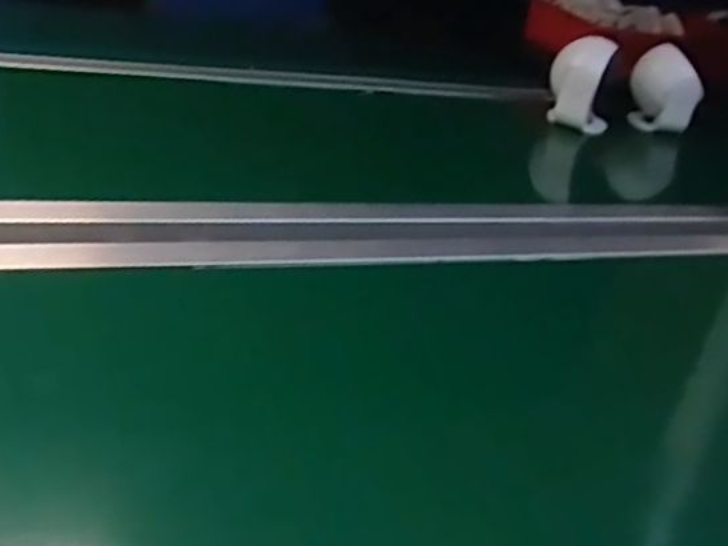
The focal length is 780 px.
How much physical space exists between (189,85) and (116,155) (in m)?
0.368

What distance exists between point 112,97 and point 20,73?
284 millimetres

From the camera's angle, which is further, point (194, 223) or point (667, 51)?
point (667, 51)

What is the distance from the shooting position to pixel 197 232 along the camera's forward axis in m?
0.751

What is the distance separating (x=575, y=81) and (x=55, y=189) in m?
1.759

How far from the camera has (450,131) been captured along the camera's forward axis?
1566 mm

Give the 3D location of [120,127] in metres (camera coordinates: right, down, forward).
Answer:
(-0.687, -0.412, 2.228)

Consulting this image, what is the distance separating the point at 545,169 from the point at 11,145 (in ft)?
5.695

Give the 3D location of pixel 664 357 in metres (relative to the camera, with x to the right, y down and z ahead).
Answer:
(0.553, 0.155, 1.409)

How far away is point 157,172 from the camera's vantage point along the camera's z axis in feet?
7.471

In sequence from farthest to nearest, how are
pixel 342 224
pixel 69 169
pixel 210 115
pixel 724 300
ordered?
pixel 69 169 > pixel 210 115 > pixel 724 300 > pixel 342 224

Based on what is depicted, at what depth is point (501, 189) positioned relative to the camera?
59.02 inches

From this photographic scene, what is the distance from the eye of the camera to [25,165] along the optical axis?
2388mm

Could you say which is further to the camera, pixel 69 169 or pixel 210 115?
pixel 69 169

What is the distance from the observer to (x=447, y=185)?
161.5 centimetres

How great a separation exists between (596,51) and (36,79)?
1655mm

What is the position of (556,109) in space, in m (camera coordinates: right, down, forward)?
(0.316, -0.267, 1.264)

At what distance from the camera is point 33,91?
2.249 m

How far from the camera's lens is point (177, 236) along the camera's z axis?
0.746 meters

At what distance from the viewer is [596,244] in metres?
0.812

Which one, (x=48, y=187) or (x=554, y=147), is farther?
(x=48, y=187)

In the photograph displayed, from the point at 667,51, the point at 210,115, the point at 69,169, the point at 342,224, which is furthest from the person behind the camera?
the point at 69,169

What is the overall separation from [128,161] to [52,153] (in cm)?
24.3
